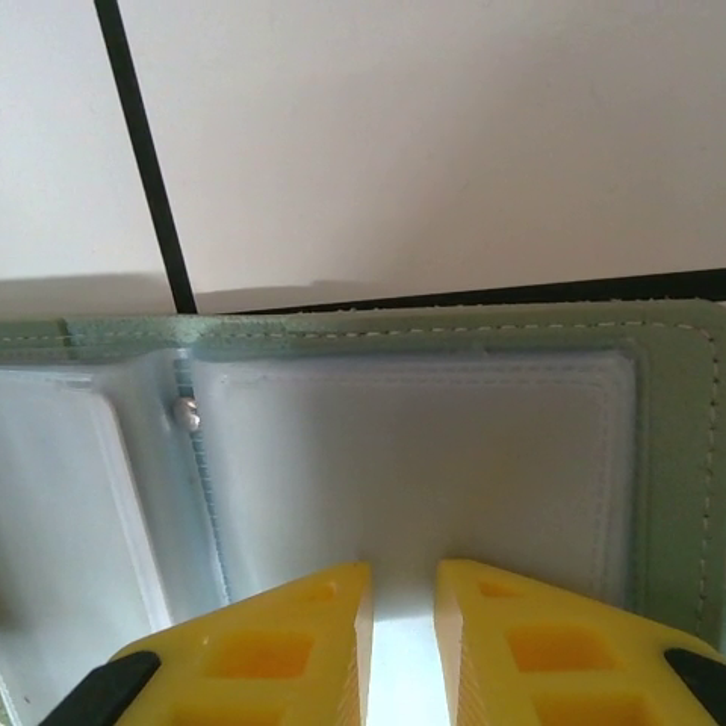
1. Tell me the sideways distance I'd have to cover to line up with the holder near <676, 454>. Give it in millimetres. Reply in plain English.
Maybe 34 mm right.
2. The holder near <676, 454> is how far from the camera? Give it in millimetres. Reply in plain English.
The camera is 77 mm from the holder near <676, 454>.
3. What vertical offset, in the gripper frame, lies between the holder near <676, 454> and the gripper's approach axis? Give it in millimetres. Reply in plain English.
The holder near <676, 454> is 28 mm up.
